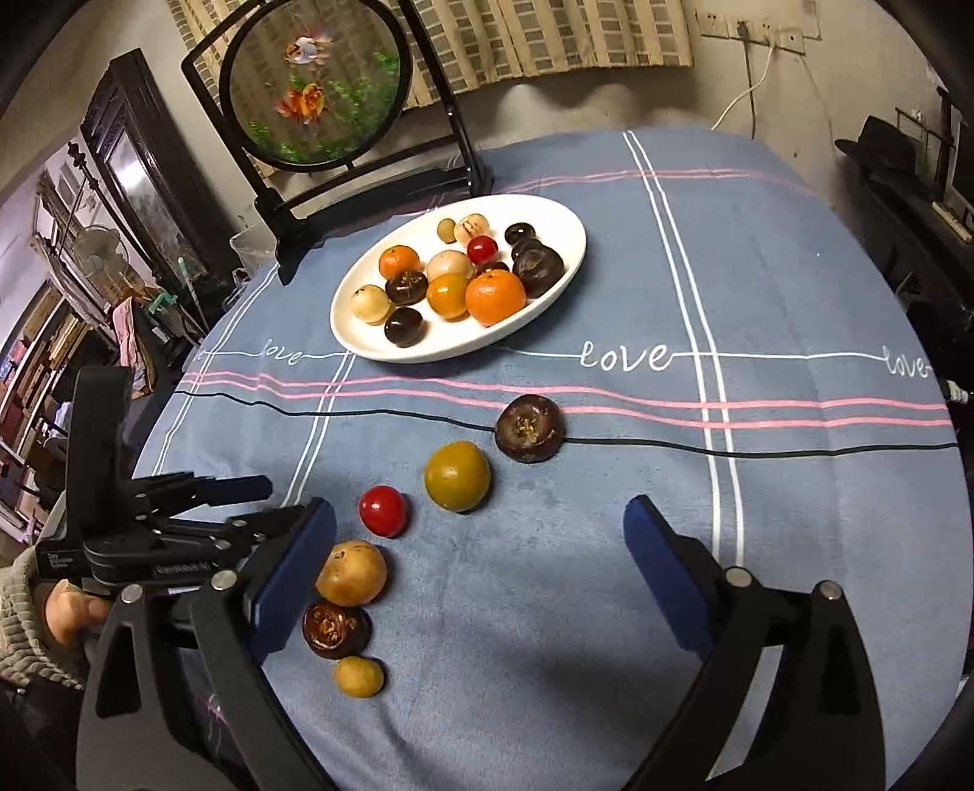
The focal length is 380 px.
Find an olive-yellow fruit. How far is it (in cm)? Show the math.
Pixel: (457, 476)
Opposite edges: (433, 452), (482, 501)
Apparent size = √((482 - 433)² + (501 - 452)²) = 69 px
Actual size ≈ 4.0 cm
Distance from the camera = focal length × actual size / apparent size = 380 × 4.0 / 69 = 22.0 cm
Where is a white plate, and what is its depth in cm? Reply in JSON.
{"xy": [548, 213], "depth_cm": 34.5}
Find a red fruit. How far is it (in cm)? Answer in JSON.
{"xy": [382, 510], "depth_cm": 21.6}
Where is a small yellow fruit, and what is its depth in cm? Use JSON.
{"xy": [360, 676], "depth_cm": 15.7}
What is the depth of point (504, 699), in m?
0.146
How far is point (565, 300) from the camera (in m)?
0.298
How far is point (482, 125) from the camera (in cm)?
89.4
